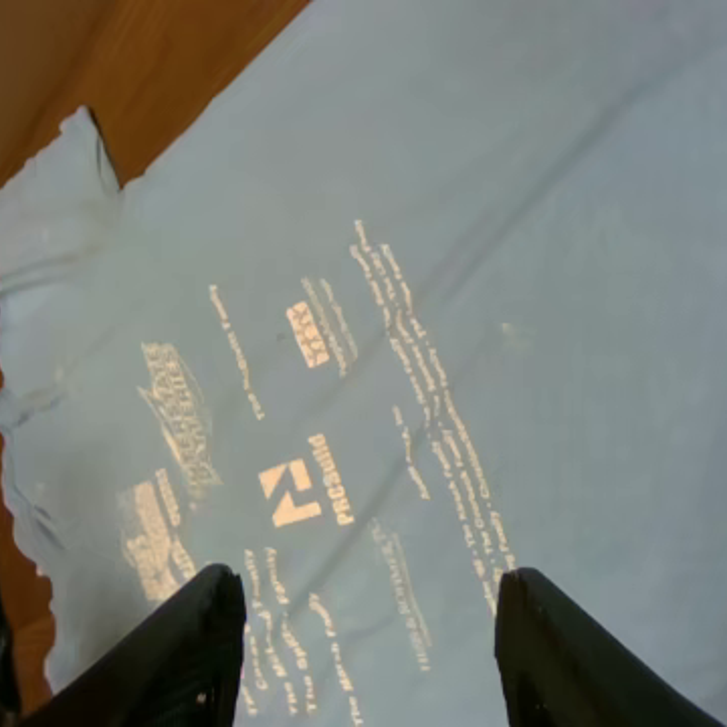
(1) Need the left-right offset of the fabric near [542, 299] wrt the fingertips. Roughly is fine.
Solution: Right by 82 mm
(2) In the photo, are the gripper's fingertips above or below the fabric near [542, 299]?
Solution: Below
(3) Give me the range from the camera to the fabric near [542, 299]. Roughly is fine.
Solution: 315 mm
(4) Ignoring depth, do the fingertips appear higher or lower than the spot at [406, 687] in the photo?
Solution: Higher
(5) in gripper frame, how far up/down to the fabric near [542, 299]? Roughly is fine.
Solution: Down by 33 mm
